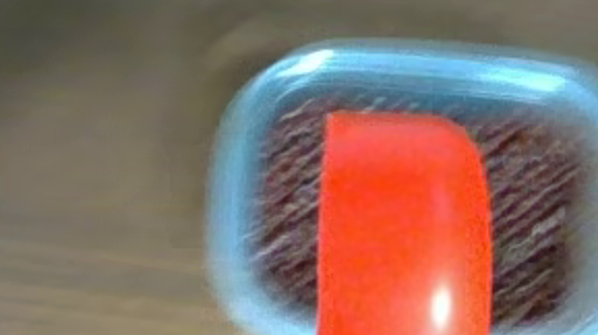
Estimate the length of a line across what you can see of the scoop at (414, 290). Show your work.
Physical size ≈ 2.8 cm
Edges: (320, 287), (489, 294)
Size in pixels = √((489 − 320)² + (294 − 287)²) = 169 px
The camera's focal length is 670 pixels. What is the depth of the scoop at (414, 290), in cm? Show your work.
Depth = focal length × physical size / size in pixels = 670 × 2.8 / 169 = 11.1 cm
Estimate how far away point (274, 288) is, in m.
0.266
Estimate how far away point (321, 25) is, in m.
0.340
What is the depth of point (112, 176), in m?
0.323
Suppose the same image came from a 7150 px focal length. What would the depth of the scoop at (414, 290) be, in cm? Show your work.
Depth = focal length × physical size / size in pixels = 7150 × 2.8 / 169 = 118.5 cm
